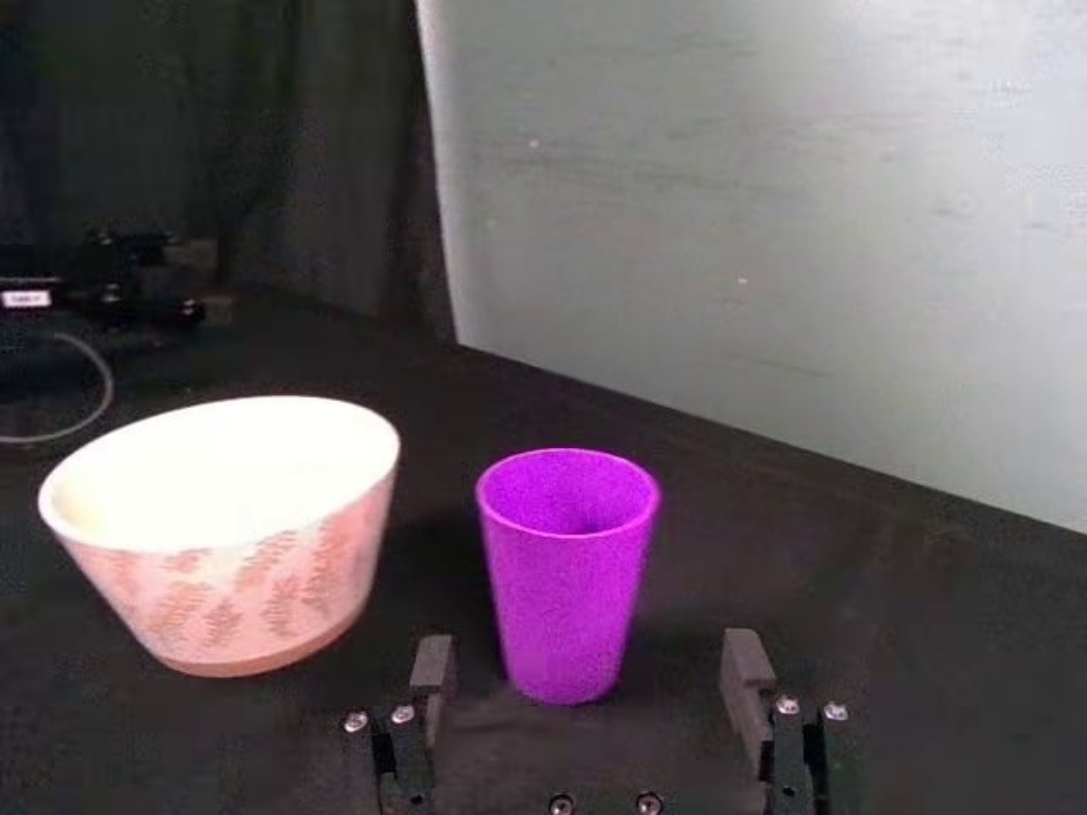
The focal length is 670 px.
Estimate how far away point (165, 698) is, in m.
0.255
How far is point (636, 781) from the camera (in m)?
0.226
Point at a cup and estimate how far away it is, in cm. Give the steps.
Location: (568, 513)
Edge pixels: (567, 449), (567, 703)
Size in the image = 703 − 449 = 254 px
True size ≈ 9.8 cm
Distance = focal length × true size / size in the image = 670 × 9.8 / 254 = 25.9 cm
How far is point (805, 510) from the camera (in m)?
0.384
